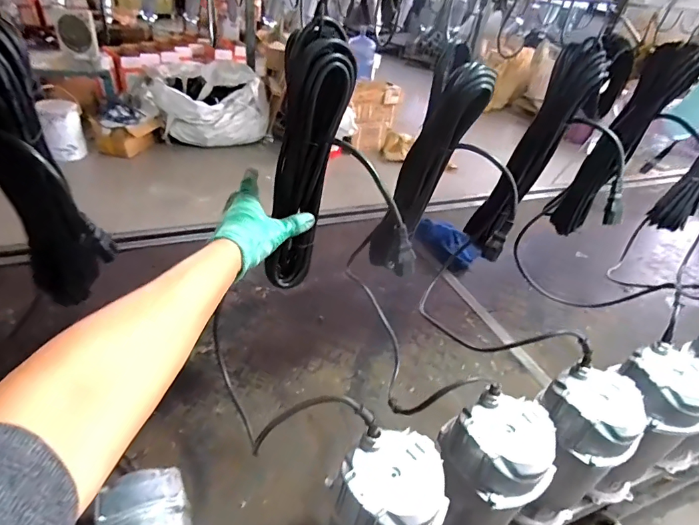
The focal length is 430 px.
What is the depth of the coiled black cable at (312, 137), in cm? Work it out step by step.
Endpoints: (324, 17), (297, 286)
Physical size ≈ 35.2 cm
Apparent size = √((324 - 297)² + (286 - 17)²) = 270 px
Distance from the camera = focal length · physical size / apparent size = 430 · 35.2 / 270 = 56.1 cm
